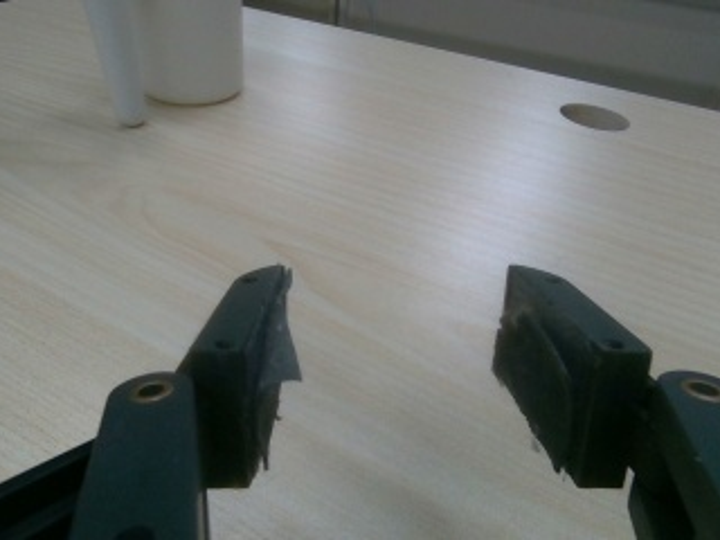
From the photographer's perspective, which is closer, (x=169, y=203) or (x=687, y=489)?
(x=687, y=489)

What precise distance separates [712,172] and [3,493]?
37.2 cm

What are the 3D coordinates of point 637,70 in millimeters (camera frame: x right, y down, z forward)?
(795, -570, 1405)

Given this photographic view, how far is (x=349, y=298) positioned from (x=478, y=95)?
0.251 m

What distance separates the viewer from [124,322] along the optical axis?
0.559 feet

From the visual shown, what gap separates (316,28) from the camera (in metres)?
0.483

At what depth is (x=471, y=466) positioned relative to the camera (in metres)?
0.141

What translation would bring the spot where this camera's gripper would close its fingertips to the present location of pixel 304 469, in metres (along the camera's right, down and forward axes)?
(-0.022, 0.049, 0.023)

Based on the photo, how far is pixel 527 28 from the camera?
147.4 centimetres

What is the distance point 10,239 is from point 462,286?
188 mm

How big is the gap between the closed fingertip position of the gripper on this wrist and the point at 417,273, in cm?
9.4

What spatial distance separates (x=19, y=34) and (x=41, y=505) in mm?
471

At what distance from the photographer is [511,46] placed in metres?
1.522

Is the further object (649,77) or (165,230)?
(649,77)

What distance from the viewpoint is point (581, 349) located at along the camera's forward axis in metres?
0.074

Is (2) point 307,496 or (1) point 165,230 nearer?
(2) point 307,496

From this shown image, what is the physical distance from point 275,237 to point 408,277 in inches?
2.41

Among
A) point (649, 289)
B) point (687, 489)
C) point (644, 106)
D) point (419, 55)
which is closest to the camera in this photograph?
point (687, 489)

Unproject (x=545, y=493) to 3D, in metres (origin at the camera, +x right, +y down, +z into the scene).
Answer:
(0.052, 0.062, 0.136)

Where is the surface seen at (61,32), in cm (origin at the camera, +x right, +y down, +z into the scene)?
(-25.4, -20.2, 40.8)

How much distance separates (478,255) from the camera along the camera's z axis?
0.717 feet

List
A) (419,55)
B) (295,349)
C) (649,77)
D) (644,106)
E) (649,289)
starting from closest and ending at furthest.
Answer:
(295,349) → (649,289) → (644,106) → (419,55) → (649,77)

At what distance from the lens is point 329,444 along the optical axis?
14.2 cm

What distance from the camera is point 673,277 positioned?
218mm

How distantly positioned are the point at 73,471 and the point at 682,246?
26.4 centimetres

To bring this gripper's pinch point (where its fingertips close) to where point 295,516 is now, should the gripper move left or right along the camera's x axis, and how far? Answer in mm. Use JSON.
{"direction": "left", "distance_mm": 23}

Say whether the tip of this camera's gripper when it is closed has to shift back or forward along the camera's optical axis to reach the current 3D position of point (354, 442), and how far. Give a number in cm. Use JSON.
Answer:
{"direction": "forward", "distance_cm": 3.1}
